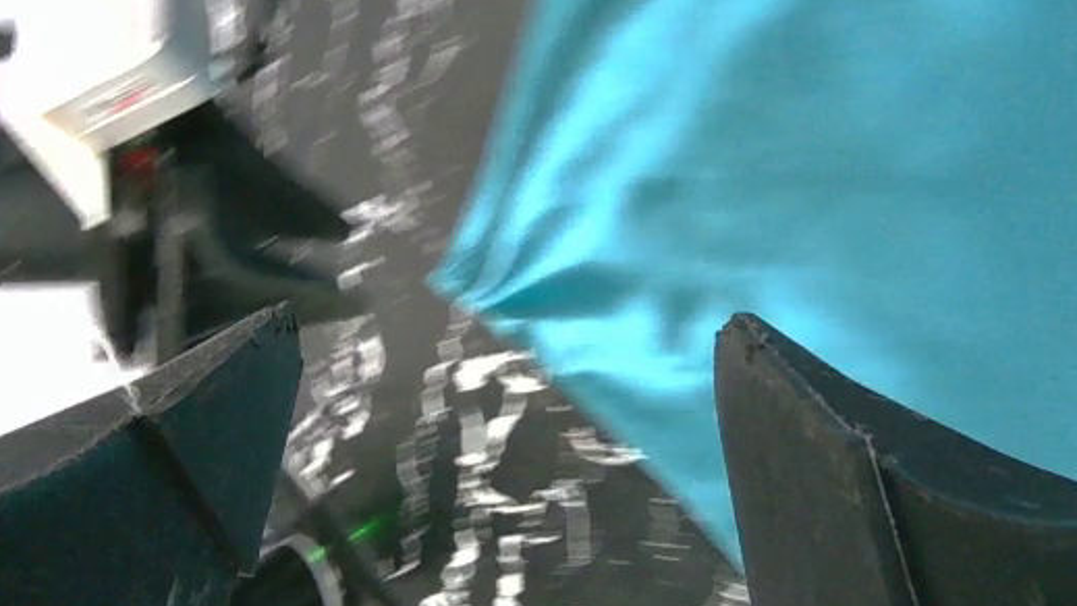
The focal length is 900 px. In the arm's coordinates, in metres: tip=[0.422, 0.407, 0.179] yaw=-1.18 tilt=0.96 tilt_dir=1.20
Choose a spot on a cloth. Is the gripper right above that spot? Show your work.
Cloth: at (963, 100)
Going straight down, the gripper lands at: (909, 182)
Offset right in the picture ≈ 0.013 m
Offset up in the picture ≈ 0.024 m
Picture right, in the arm's axes = (cos(yaw), sin(yaw)) = (cos(-1.18), sin(-1.18)) = (0.381, -0.925)
Picture up, in the arm's axes = (-sin(yaw), cos(yaw)) = (0.925, 0.381)
Move = offset right × picture right + offset up × picture up = 0.013 × (0.381, -0.925) + 0.024 × (0.925, 0.381) = (0.027, -0.003) m
Goal = tip + move = (0.422, 0.407) + (0.027, -0.003) = (0.449, 0.404) m
Length of the move = √(0.027² + (-0.003)²) = 0.027 m
Lined up (within 0.02 m)? 0.027 ≥ 0.02, so no
